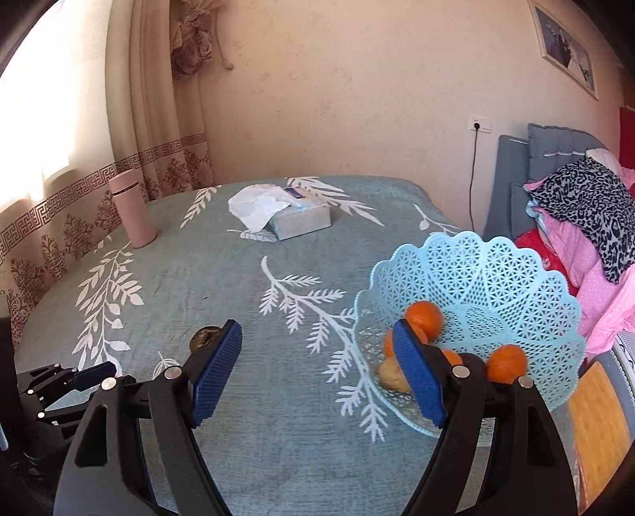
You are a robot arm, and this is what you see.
Relative to the camera, the surface at [236, 118] sits at a depth of 105.7 cm.
Depth-wise, of the surface at [127, 310] and the surface at [195, 216], the nearer is the surface at [127, 310].
Looking at the surface at [436, 332] and the surface at [476, 142], the one further back is the surface at [476, 142].
